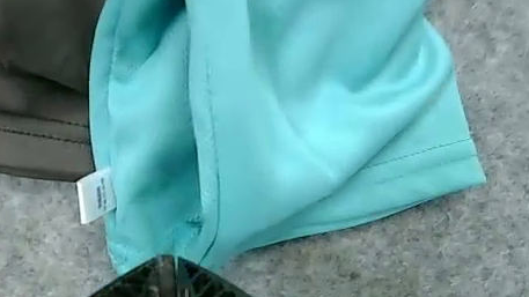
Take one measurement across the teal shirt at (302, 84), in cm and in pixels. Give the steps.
Actual span ~ 13.6 cm
Edges: (90, 95), (454, 77)
Apparent span = sqrt((454 - 90)**2 + (95 - 77)**2) = 364 px
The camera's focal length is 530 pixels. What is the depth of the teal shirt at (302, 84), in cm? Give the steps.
Depth = focal length * actual span / apparent span = 530 * 13.6 / 364 = 19.8 cm
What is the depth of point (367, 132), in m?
0.189
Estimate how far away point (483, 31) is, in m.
0.204
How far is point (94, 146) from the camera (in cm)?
18.4
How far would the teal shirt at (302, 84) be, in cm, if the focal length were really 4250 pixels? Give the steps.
Depth = focal length * actual span / apparent span = 4250 * 13.6 / 364 = 158.8 cm
